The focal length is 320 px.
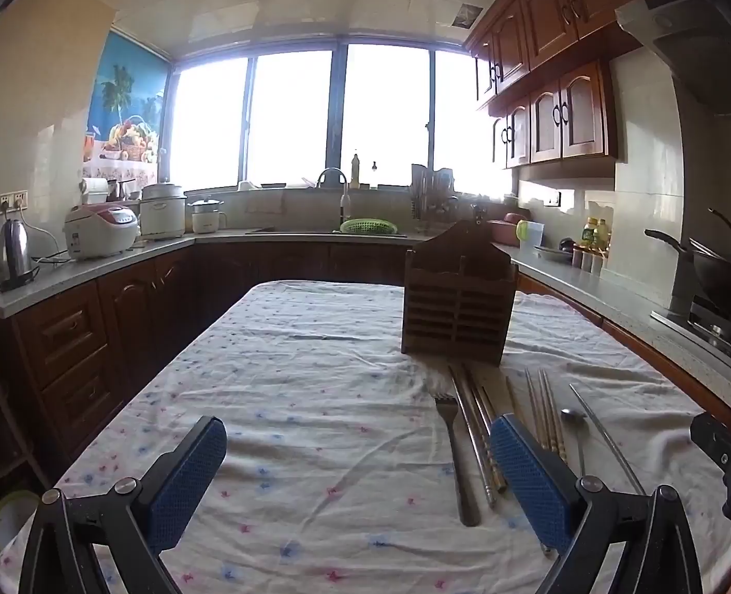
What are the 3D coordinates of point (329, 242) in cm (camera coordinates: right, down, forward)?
(-16.8, -25.4, 146.3)

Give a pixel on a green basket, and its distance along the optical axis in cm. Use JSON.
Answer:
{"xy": [368, 226], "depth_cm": 155.5}

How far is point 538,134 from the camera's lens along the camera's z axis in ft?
4.163

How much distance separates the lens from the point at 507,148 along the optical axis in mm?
1635

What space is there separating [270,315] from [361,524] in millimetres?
427

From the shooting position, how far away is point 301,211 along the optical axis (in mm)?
1927

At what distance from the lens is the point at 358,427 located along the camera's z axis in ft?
0.889

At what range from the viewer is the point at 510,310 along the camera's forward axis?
1.252 ft

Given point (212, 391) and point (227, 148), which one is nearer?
point (212, 391)

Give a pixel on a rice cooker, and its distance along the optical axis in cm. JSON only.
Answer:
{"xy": [101, 228], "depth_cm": 86.4}

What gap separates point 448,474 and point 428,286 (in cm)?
24.0

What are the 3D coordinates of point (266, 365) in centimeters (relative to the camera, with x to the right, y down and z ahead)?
(-12.1, 8.3, 37.1)

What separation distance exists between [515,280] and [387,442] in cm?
25.3

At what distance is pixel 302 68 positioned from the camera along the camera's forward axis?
1858 millimetres

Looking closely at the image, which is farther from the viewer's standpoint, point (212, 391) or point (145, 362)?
point (145, 362)

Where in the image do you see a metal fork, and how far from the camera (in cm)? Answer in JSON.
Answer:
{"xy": [456, 458], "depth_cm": 23.4}

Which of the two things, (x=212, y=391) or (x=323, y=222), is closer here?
(x=212, y=391)

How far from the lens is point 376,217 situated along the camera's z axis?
194.6 centimetres

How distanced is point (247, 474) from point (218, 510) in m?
0.040

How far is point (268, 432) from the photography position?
25.3cm
